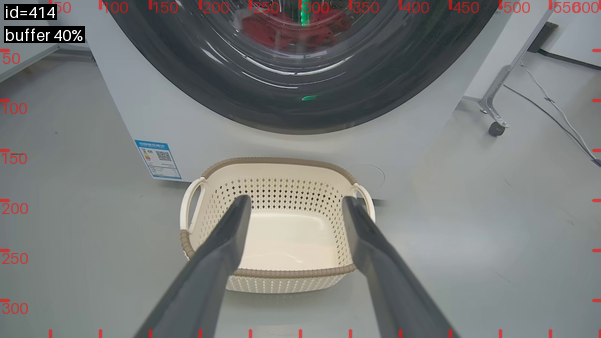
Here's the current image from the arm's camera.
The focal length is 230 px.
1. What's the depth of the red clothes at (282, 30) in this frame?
~36.2 cm
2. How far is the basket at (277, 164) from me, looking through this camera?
~44.4 cm
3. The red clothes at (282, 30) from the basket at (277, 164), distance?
~22.5 cm
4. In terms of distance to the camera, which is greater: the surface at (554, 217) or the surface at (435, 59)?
The surface at (554, 217)
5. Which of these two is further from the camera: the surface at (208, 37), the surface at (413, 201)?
The surface at (413, 201)
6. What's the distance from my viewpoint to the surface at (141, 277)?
~40.1 cm
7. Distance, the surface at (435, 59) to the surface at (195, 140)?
~41.0 cm
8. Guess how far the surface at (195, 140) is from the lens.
~43.8 cm
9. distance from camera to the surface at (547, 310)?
~45.4 cm
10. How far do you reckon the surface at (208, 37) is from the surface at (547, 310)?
~81.0 cm
